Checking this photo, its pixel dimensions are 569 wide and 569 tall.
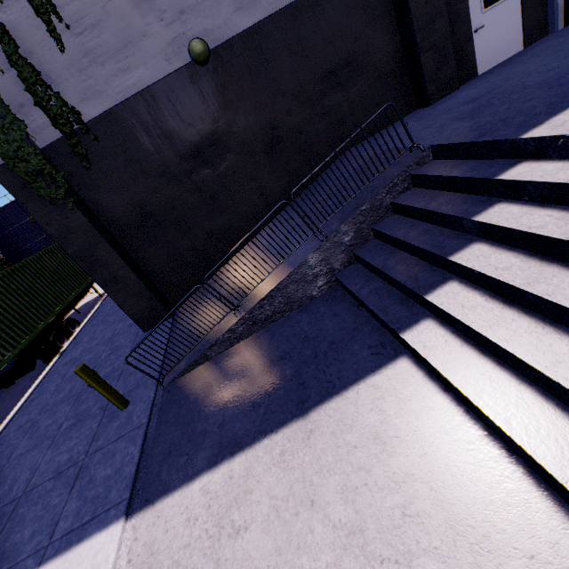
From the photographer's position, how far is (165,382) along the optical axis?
5676mm

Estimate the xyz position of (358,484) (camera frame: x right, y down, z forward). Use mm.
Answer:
(704, 1902, 2699)

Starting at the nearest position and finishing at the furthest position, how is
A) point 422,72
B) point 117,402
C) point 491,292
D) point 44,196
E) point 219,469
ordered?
point 491,292, point 219,469, point 117,402, point 44,196, point 422,72

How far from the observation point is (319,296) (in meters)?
5.59

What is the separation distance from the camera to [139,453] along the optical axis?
437 cm

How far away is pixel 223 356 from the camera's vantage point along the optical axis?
5.50 metres

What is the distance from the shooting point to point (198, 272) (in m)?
8.45

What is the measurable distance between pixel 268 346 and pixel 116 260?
4.94 meters

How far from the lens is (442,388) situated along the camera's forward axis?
10.0 ft

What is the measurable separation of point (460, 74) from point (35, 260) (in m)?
17.0

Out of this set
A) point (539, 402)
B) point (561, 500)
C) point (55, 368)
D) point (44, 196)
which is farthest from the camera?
point (55, 368)

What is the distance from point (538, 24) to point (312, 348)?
10.8m

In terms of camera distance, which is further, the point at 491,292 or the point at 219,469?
the point at 219,469

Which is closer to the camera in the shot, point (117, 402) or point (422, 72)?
point (117, 402)

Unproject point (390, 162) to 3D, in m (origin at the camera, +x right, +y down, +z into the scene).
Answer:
(1.90, -2.19, 5.09)

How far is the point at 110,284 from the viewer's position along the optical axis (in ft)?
24.6

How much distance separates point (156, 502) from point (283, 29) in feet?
30.8

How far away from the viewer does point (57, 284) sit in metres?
12.8

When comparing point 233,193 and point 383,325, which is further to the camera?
point 233,193

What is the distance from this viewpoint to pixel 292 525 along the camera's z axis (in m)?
2.69

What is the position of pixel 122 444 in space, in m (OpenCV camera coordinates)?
(-2.70, 2.67, 4.73)

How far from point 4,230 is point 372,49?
5943cm

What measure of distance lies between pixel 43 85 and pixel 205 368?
6.87 meters
